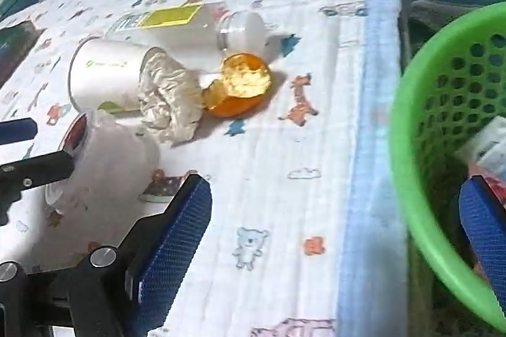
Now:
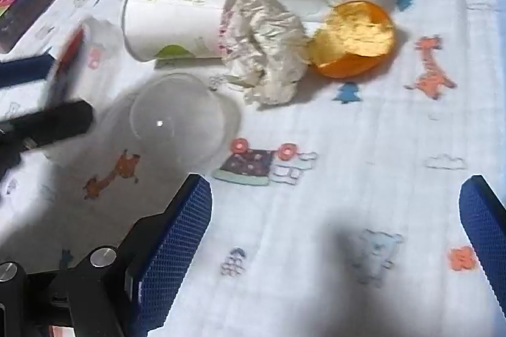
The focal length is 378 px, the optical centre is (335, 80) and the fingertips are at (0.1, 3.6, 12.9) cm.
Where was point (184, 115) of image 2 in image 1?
[118, 156]
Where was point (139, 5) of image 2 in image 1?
[80, 71]
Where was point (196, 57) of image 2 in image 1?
[125, 110]
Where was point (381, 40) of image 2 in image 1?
[262, 83]
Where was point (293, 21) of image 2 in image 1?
[184, 75]
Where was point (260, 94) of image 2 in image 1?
[169, 134]
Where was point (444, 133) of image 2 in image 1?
[305, 151]
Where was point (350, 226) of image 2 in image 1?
[231, 226]
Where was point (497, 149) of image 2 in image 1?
[346, 159]
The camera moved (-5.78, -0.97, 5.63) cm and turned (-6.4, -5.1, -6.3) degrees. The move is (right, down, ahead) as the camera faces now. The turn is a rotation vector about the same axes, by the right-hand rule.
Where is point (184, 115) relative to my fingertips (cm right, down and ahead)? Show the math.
In image 1: (118, 156)
Lens distortion: too large to triangulate
Depth ≈ 23.1 cm
Right of the camera ≈ -9.8 cm
Down from the camera ≈ 2.3 cm
Offset = (right, down, depth) - fingertips = (-9.8, 2.3, 23.1) - (0.1, 3.6, 12.9) = (-9.9, -1.3, 10.2) cm
Between the fingers? no
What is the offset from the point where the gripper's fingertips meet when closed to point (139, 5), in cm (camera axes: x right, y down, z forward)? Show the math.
In image 1: (80, 71)
Lens distortion: too large to triangulate
Depth ≈ 23.0 cm
Right of the camera ≈ -13.4 cm
Down from the camera ≈ -5.1 cm
Offset = (right, down, depth) - fingertips = (-13.4, -5.1, 23.0) - (0.1, 3.6, 12.9) = (-13.5, -8.7, 10.1) cm
Between the fingers? no
